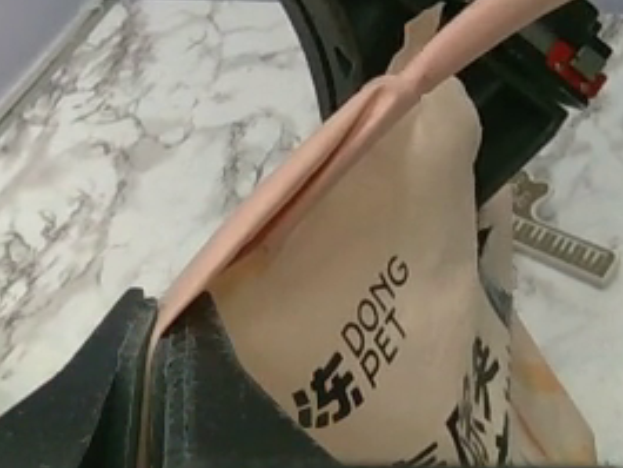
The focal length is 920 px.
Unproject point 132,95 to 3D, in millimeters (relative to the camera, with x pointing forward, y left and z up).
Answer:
(715, 141, 110)

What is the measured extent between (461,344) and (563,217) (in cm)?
36.6

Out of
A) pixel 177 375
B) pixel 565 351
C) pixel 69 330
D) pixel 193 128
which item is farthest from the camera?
pixel 193 128

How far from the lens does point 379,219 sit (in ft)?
0.628

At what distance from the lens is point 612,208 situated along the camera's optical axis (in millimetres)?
561

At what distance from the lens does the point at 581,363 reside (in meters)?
0.482

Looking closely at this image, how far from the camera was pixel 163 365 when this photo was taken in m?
0.107

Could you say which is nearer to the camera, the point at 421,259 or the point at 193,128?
the point at 421,259

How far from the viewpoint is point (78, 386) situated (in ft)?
0.323

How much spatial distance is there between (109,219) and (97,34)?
0.842ft

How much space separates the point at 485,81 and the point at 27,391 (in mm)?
349

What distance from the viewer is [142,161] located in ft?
2.133

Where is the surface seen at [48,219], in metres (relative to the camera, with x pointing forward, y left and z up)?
(0.616, 0.180, 0.010)

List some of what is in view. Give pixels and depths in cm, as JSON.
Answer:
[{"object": "bag", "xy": [433, 302], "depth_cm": 20.5}]

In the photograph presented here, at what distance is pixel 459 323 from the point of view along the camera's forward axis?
214 millimetres

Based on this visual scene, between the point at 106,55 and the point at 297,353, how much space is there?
647 millimetres

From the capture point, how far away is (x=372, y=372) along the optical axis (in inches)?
7.33

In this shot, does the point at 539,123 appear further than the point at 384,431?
Yes
